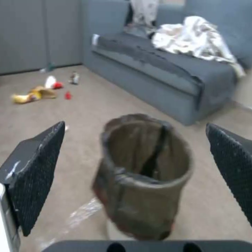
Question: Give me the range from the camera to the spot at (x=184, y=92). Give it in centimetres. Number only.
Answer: 110.4

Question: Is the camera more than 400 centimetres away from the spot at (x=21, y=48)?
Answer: No.

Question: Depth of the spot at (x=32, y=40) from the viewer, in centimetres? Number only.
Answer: 151.5

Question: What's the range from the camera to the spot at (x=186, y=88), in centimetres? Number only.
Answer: 107.1

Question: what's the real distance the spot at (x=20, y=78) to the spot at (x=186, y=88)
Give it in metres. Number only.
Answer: 1.359

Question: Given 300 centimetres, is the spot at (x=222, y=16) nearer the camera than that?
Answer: Yes.

